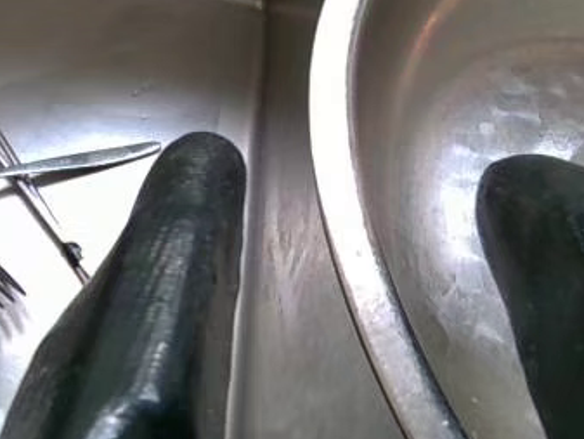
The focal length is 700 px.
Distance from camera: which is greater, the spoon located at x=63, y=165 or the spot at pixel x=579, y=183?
the spoon located at x=63, y=165
